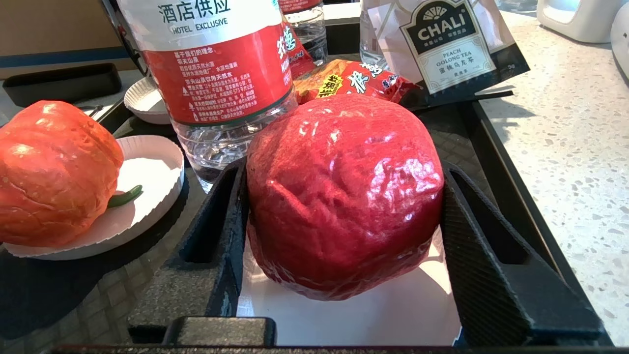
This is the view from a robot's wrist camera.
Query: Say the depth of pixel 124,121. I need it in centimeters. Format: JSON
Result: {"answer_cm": 31.9}
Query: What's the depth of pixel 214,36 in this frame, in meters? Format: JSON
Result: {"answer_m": 0.134}
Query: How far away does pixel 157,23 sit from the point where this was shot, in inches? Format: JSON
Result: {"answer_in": 5.1}
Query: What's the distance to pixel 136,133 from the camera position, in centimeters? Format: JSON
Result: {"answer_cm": 29.7}
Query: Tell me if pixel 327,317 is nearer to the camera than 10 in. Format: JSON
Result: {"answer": true}
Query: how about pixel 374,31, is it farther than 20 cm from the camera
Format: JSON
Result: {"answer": true}
